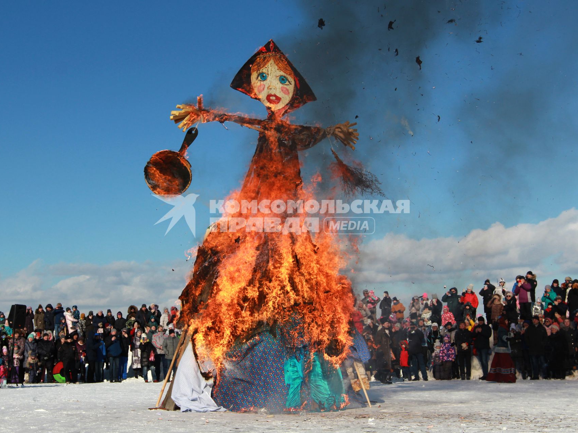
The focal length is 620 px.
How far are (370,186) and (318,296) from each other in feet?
8.33

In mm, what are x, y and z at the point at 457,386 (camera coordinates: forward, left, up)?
(16867, -4553, -4596)

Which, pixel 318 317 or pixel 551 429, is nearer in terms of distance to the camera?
pixel 551 429

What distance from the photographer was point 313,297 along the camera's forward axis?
10945 millimetres

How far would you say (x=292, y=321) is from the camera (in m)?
10.7

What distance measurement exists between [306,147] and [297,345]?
379 cm

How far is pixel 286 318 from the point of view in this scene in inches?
423

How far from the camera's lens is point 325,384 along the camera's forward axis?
10776 mm

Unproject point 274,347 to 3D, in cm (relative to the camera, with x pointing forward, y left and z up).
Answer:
(1067, 25, -225)

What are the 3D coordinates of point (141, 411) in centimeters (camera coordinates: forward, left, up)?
(1127, 268, -355)

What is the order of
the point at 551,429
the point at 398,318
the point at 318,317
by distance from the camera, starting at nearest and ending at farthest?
the point at 551,429 < the point at 318,317 < the point at 398,318

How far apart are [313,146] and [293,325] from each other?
355 centimetres

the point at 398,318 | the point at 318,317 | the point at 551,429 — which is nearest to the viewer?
the point at 551,429

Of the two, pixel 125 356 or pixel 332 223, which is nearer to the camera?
pixel 332 223

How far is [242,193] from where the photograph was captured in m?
11.5

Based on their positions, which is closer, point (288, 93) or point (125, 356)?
point (288, 93)

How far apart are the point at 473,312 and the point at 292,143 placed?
12.2m

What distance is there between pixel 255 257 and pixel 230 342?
1547 millimetres

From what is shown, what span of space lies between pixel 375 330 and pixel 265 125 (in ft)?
35.2

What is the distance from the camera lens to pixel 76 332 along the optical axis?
74.3 feet

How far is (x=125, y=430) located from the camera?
344 inches

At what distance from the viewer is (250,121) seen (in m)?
11.9

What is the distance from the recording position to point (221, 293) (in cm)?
1104
